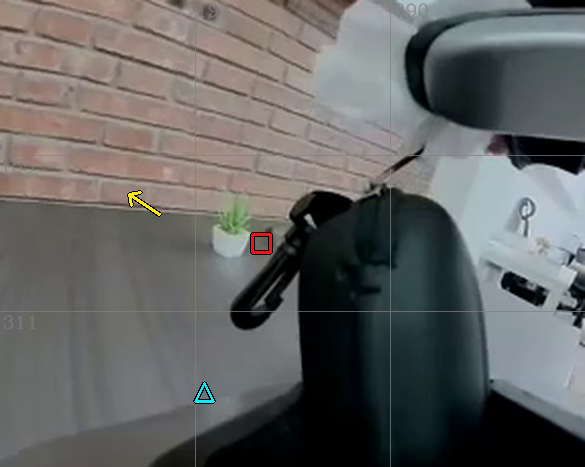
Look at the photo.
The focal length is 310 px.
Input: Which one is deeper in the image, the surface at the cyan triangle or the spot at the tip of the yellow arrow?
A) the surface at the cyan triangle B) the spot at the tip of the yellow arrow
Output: B) the spot at the tip of the yellow arrow
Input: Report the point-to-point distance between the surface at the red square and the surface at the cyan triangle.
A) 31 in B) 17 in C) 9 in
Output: B) 17 in
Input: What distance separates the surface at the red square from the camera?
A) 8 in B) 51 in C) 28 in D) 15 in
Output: C) 28 in
